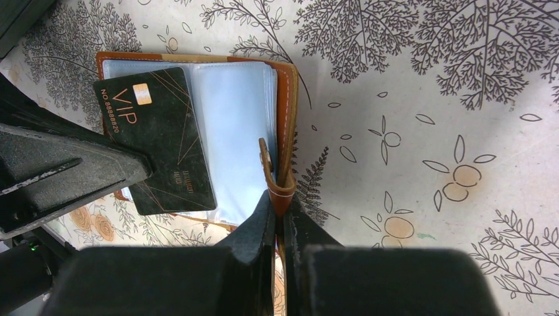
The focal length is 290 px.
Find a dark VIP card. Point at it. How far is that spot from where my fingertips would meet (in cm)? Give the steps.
Where the fingertips would meet: pixel (280, 196), depth ~ 14.9 cm
Dark VIP card: pixel (144, 99), depth ~ 15.5 cm
Ahead = object depth - fingertip depth = 15.5 - 14.9 = 0.6 cm
Right of the fingertips ~ -7.4 cm
Down from the fingertips ~ -5.2 cm
Distance = sqrt(ahead**2 + right**2 + down**2) = sqrt(0.6**2 + (-7.4)**2 + (-5.2)**2) = 9.1 cm
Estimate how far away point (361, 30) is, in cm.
11.5
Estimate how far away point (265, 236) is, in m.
0.085
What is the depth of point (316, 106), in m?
0.133
